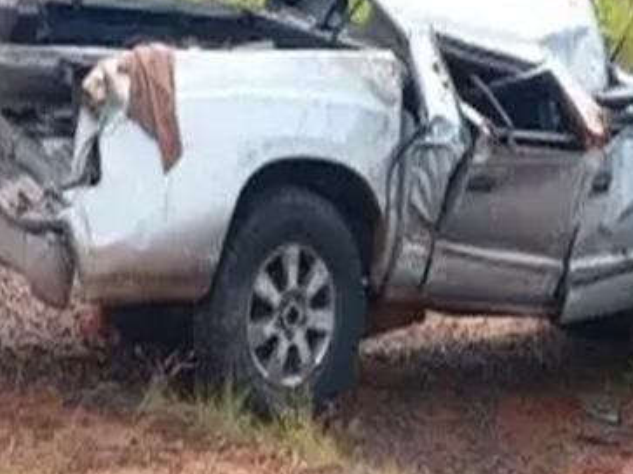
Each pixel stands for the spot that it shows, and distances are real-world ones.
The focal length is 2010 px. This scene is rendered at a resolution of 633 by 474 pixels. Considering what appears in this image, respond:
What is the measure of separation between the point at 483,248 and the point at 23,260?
1967 mm

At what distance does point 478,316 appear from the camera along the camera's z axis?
29.2 ft

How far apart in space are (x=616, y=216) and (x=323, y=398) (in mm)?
1711

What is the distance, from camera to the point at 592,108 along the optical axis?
8.53m

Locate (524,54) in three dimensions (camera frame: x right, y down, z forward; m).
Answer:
(0.90, -0.79, 8.63)

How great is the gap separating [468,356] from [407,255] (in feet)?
5.65

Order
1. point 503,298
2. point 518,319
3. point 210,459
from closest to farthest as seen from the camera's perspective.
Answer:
point 210,459 < point 503,298 < point 518,319

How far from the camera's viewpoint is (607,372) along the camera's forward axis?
9.78 m

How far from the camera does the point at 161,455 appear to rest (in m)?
7.22

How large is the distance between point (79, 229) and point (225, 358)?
2.59ft

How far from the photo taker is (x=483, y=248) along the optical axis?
27.7 ft

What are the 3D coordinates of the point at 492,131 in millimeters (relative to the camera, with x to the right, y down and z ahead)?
(727, -435, 8253)

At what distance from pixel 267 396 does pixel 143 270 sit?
2.51 feet

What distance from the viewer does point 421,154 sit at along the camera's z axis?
8140 mm

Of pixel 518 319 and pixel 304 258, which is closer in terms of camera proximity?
pixel 304 258

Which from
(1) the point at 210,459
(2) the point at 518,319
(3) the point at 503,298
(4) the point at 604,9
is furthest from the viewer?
(4) the point at 604,9

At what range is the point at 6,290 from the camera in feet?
31.9

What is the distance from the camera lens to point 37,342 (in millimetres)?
8875

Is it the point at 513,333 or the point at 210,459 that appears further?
the point at 513,333

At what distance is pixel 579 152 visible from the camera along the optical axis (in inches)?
337

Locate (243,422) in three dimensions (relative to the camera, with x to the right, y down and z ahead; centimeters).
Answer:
(-28, 70, 761)

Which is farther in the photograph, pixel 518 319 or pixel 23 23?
pixel 518 319

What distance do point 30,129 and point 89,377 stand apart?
106 centimetres
